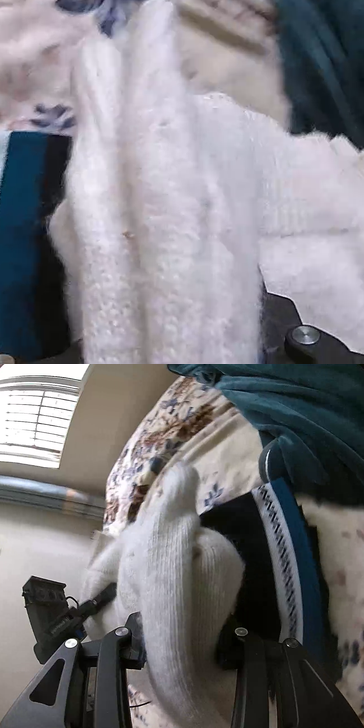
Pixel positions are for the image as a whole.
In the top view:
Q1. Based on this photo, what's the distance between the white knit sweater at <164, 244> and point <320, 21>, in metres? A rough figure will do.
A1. 0.44 m

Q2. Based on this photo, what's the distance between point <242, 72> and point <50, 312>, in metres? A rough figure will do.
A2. 0.31 m

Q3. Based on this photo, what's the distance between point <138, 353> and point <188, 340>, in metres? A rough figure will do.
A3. 0.01 m

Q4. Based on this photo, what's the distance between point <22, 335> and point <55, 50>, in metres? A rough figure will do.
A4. 0.20 m

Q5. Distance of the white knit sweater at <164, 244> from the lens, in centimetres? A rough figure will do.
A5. 8 cm

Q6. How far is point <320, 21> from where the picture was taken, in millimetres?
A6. 410 mm

